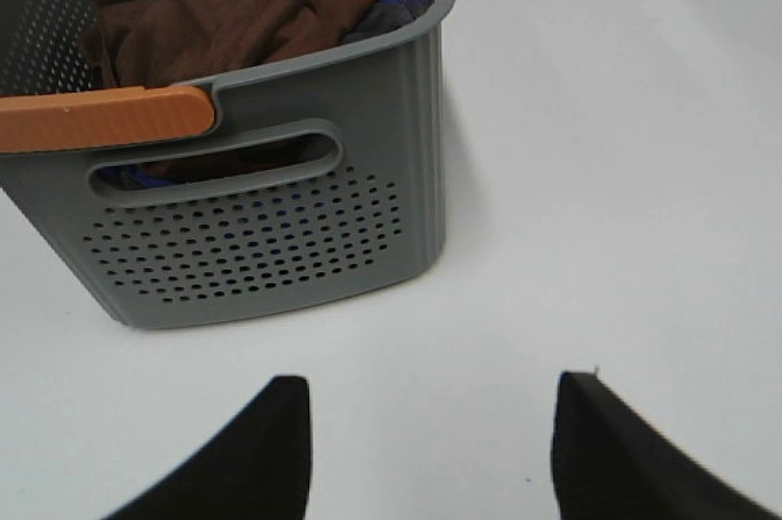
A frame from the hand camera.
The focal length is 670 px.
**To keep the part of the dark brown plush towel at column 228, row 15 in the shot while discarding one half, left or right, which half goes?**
Right

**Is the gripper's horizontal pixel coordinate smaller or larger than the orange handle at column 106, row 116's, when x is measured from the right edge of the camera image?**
Smaller

